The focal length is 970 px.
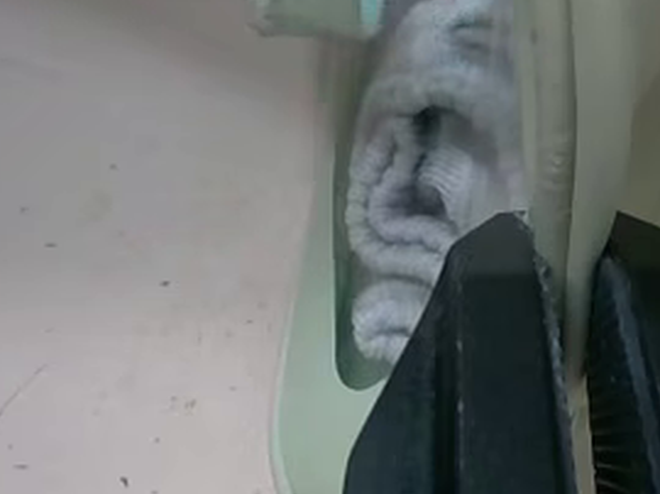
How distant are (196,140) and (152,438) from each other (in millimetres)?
68

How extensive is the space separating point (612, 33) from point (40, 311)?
0.149m

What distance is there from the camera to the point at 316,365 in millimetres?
190

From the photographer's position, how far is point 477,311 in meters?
0.071

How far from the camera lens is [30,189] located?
208 millimetres

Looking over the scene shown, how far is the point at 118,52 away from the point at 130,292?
6.4 cm

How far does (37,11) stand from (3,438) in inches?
4.15

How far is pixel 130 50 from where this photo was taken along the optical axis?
0.758 ft

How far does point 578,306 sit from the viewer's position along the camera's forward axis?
82 millimetres

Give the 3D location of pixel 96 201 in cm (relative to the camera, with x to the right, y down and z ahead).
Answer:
(-4.8, -1.0, 20.8)

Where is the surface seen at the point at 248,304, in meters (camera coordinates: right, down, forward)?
(-0.016, 0.011, 0.198)

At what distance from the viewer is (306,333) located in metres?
0.195

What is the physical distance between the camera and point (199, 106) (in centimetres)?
22.4

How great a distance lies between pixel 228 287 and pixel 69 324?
0.099ft

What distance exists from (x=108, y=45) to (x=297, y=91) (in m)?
0.045

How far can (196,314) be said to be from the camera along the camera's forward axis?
19.6cm

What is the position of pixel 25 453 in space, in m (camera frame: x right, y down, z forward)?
(-0.052, 0.035, 0.180)

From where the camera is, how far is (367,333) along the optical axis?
17.4 cm
